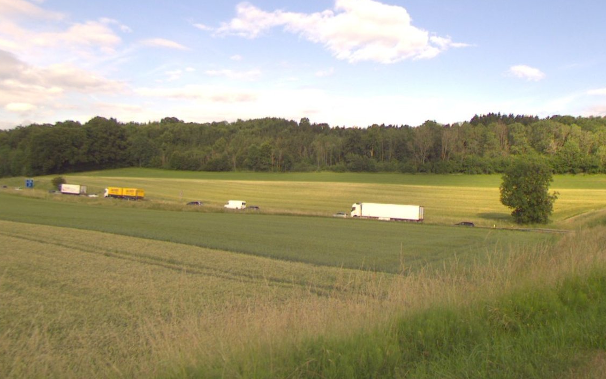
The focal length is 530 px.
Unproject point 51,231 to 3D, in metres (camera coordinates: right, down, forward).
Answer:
(-25.36, 4.11, 53.51)

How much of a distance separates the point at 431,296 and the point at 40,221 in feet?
182

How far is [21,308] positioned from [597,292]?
2170 cm

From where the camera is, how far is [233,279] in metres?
33.0

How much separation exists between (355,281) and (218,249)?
19.8 m

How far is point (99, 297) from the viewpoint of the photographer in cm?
2597

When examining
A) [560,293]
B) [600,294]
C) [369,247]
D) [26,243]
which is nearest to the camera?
[560,293]

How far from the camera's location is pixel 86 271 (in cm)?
3338

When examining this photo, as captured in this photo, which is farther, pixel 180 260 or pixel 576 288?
pixel 180 260

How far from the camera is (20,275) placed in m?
30.4

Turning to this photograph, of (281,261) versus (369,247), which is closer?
(281,261)

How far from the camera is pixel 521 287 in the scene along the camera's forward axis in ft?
24.6

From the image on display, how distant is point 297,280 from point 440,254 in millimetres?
21007

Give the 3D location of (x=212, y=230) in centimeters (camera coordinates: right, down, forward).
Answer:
(-1077, 471, 6294)

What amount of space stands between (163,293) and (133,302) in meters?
2.47

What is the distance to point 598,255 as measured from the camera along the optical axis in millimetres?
10079

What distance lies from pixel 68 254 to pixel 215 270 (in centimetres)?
1232

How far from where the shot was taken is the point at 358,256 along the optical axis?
150ft

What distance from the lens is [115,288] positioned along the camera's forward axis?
28.6 meters

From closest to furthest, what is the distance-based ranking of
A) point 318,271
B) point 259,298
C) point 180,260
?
point 259,298 < point 318,271 < point 180,260

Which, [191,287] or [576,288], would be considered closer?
[576,288]

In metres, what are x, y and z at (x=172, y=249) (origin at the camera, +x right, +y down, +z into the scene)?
(-11.35, 4.95, 45.91)

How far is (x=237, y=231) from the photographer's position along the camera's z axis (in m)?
66.5
